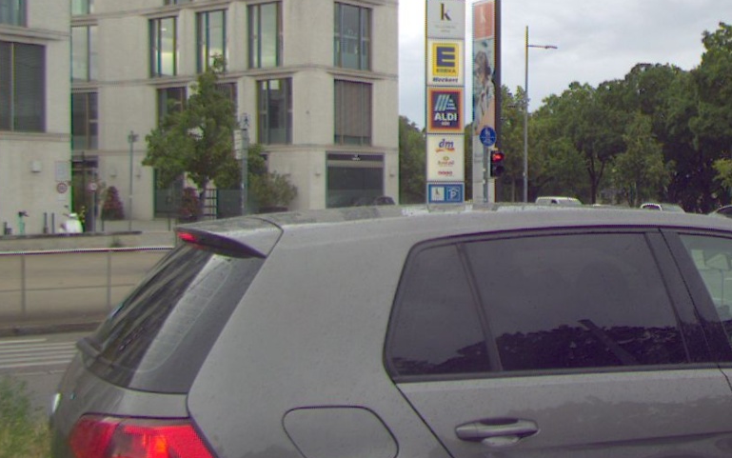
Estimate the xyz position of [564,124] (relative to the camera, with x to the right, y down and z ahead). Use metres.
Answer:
(15.66, -7.90, 72.27)

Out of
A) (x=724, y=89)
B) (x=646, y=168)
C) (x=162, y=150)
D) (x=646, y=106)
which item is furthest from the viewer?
(x=646, y=106)

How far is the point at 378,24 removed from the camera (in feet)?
173

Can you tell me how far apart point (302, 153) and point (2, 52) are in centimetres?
1473

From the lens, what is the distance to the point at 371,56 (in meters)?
52.5

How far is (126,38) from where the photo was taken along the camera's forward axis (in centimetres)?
5903

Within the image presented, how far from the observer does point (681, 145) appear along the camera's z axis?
6797 cm

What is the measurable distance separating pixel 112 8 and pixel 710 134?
4329cm

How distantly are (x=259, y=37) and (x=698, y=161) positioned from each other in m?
37.1

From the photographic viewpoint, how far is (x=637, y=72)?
68680 mm

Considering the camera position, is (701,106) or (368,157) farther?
(701,106)

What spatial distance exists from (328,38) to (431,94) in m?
12.8

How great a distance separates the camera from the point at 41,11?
40.5m

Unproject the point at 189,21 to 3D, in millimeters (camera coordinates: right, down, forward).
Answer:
(-9584, -11256, 55434)

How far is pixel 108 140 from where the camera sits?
60218mm

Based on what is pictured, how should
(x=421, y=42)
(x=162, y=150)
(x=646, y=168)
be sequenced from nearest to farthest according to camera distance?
(x=162, y=150), (x=421, y=42), (x=646, y=168)

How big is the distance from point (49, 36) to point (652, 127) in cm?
4109

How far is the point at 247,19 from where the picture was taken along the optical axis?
53.0m

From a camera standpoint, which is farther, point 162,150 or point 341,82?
point 341,82

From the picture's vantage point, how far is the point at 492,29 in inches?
1527

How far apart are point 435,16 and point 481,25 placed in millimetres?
1969

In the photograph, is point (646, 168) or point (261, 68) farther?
point (646, 168)

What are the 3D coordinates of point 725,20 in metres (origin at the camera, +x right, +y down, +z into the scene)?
(24.02, -13.48, 59.27)
